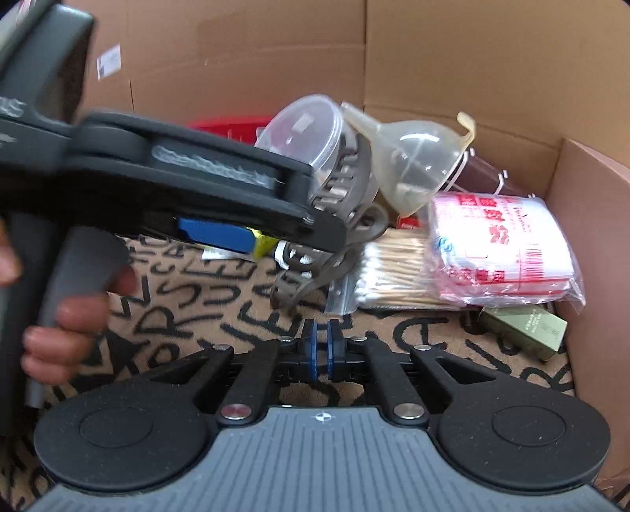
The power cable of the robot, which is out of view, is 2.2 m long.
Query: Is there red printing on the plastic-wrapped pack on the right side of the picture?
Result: Yes, the plastic-wrapped pack bears red printing.
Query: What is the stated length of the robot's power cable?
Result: The stated length of the power cable is 2.2 m.
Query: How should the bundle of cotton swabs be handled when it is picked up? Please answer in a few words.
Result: Gently, without bending the sticks.
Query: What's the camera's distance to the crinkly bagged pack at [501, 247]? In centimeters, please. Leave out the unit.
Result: 16.1
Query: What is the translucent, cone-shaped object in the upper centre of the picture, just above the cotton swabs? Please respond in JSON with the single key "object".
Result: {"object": "funnel"}
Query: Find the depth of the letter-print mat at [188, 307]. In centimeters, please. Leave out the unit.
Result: 19.3
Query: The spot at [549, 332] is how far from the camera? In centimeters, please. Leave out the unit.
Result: 14.4
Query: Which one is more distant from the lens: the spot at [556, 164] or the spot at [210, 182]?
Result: spot at [556, 164]
